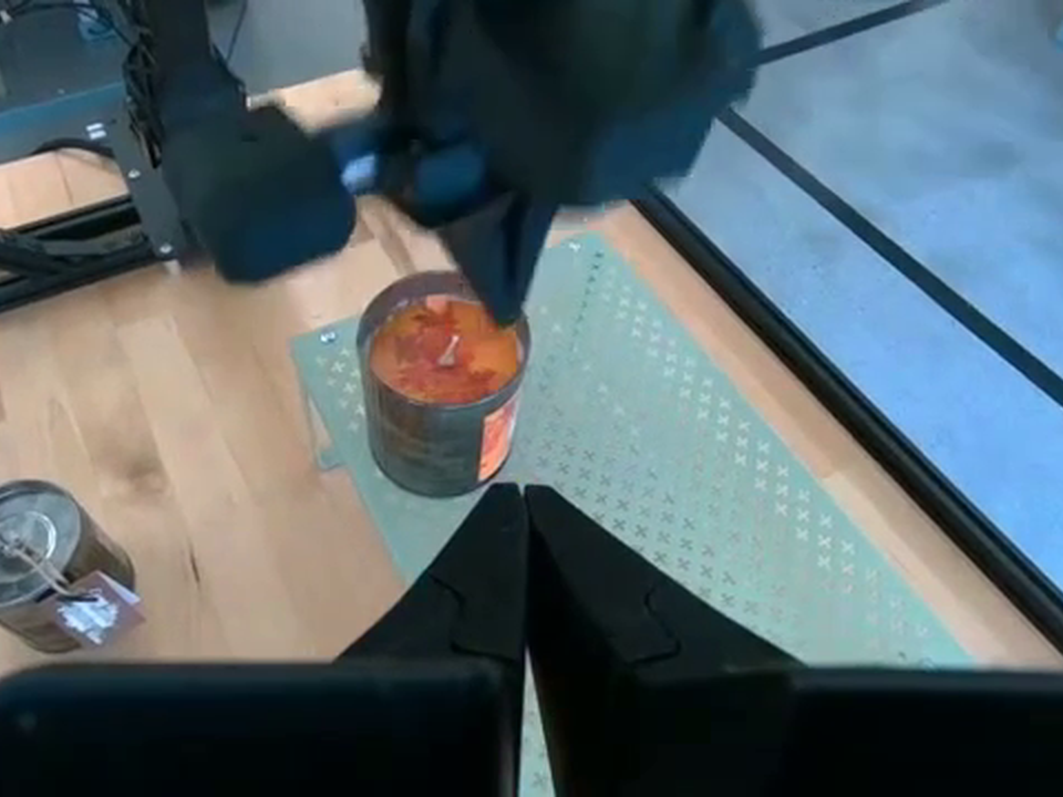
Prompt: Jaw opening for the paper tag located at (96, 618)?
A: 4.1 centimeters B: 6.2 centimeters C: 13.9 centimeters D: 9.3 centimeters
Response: A

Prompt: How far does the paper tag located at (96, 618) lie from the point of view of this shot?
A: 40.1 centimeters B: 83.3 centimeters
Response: A

